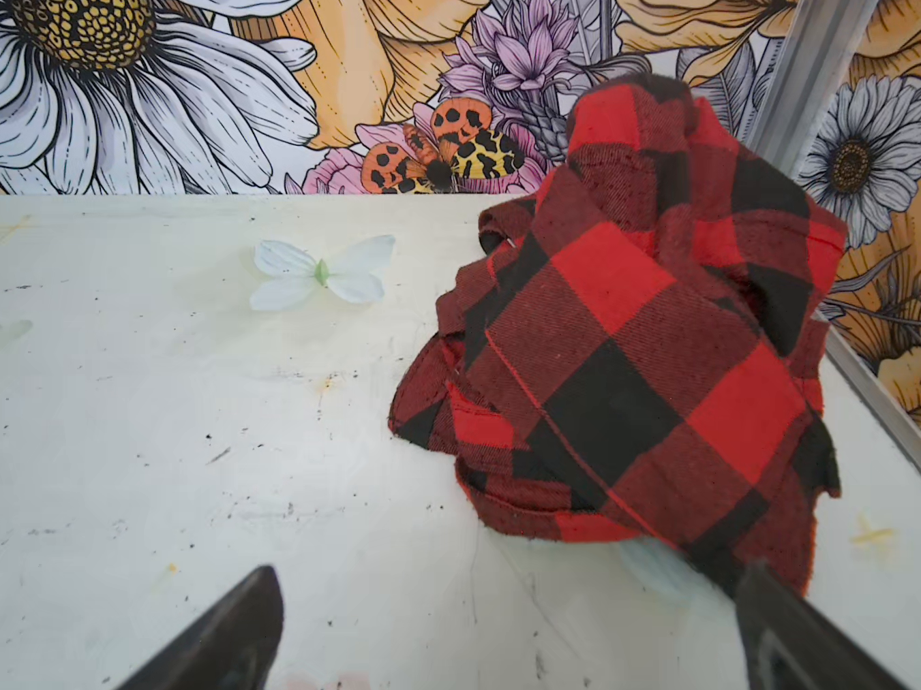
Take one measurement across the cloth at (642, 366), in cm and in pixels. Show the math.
Actual size: about 21.4 cm
Edges: (584, 540), (722, 128)
Size in pixels = sqrt((722 - 584)^2 + (540 - 128)^2) = 434 px
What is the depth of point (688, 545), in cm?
17.3
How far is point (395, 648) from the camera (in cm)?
17.1
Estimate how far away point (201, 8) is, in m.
0.34
